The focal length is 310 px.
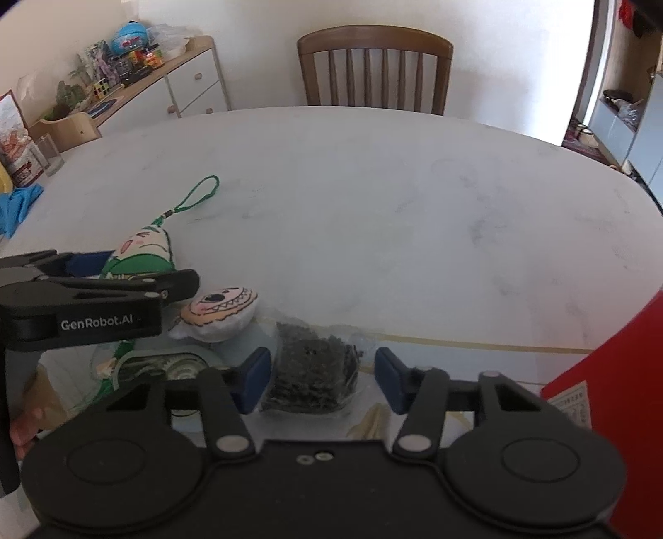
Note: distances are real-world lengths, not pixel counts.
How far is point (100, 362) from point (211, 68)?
104.0cm

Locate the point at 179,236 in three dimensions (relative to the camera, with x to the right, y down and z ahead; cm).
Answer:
(-12.4, -3.9, 24.3)

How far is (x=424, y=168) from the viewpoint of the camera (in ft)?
0.874

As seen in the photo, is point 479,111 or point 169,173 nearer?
point 169,173

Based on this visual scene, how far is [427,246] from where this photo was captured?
8.38 inches

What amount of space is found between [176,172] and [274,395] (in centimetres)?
28.1

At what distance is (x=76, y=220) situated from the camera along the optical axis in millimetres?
289

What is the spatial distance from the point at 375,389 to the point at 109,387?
0.568ft

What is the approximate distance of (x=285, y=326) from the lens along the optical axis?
0.539 feet

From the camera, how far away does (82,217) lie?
0.290 m

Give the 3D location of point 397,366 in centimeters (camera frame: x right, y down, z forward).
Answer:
(2.7, 3.1, 10.9)

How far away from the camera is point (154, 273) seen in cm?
16.3

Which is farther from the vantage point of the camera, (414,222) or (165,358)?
(414,222)

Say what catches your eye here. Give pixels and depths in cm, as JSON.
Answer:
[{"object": "pale desk", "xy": [414, 215], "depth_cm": 23.1}]

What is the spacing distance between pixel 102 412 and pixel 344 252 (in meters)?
0.182

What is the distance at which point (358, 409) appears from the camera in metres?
0.152

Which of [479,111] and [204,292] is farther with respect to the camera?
[479,111]

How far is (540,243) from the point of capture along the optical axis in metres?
0.207
